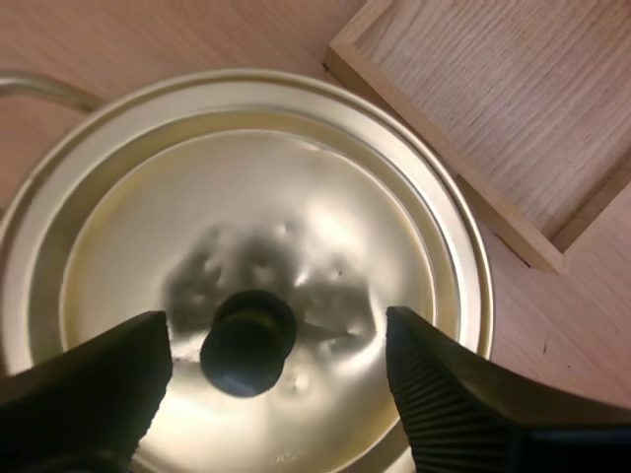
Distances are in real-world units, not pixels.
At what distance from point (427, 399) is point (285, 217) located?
0.072m

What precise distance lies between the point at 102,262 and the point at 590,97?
0.790 ft

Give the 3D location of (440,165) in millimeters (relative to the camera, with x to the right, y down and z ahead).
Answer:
(40, -24, 131)

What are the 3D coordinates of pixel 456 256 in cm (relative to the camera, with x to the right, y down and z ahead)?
(4.8, 0.8, 13.6)

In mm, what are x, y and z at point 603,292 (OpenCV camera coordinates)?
(162, 33, 219)

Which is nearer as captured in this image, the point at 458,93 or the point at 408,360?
the point at 408,360

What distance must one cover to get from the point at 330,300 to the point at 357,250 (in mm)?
19

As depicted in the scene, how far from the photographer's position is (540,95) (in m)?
0.197

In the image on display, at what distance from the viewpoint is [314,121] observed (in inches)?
5.03

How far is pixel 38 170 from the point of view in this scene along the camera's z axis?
0.118 metres

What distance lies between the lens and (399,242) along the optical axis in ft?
0.447

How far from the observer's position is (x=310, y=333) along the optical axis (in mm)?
131

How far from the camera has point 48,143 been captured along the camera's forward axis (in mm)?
188

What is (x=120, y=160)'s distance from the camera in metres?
0.124

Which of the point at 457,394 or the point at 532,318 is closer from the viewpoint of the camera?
the point at 457,394

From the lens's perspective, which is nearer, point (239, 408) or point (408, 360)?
point (408, 360)

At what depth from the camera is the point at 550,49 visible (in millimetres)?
195

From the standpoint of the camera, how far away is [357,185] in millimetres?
134

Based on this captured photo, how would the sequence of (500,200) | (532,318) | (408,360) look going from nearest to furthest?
(408,360) < (500,200) < (532,318)

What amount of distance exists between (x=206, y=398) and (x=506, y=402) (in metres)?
0.104

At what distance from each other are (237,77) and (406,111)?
0.087 metres

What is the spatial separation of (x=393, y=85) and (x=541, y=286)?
14.0 cm

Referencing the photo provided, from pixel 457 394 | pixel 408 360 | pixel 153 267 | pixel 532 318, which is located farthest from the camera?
pixel 532 318
